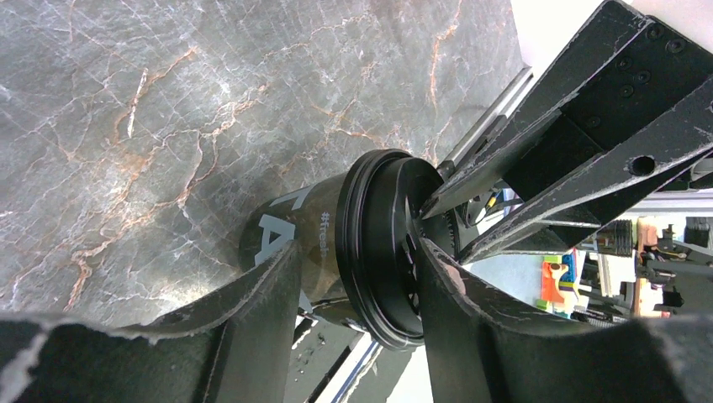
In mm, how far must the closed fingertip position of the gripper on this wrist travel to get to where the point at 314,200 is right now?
32

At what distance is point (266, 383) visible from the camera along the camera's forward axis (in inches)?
3.72

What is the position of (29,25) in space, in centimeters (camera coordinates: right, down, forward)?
(-13.0, -6.9, 14.1)

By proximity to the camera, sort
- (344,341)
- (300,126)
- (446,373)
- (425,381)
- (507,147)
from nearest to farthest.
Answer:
1. (446,373)
2. (507,147)
3. (300,126)
4. (344,341)
5. (425,381)

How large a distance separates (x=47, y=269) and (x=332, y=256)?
115 mm

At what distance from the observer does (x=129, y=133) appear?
6.58 inches

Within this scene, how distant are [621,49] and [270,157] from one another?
0.186 meters

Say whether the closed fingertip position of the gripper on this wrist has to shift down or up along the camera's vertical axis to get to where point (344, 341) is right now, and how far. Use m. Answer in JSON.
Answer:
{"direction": "down", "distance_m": 0.086}

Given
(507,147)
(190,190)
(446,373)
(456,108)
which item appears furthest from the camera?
(456,108)

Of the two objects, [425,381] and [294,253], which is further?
[425,381]

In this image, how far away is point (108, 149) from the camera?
161mm

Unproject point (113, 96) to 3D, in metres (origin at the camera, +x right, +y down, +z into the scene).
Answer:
(-0.112, -0.048, 0.162)

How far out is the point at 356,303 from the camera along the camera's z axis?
5.44 inches

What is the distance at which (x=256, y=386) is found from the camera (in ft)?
0.281

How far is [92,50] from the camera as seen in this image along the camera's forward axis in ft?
0.513

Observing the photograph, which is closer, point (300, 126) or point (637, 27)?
point (637, 27)

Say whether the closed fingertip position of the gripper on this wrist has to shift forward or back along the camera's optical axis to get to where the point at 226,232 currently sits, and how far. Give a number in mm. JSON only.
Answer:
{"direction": "forward", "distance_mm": 54}

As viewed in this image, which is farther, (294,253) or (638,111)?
(638,111)

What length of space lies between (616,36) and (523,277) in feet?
1.712

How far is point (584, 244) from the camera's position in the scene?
0.851 m

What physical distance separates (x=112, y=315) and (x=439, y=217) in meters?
0.156

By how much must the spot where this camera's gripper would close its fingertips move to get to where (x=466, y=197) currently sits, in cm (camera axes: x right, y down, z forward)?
(5.4, -2.1, 3.2)

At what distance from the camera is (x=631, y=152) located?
14.6 cm

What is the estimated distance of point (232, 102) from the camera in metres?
0.207

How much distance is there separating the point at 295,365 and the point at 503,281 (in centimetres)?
38.8

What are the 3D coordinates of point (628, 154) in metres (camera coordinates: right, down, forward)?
(0.108, -0.019, 0.146)

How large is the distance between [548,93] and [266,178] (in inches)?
6.28
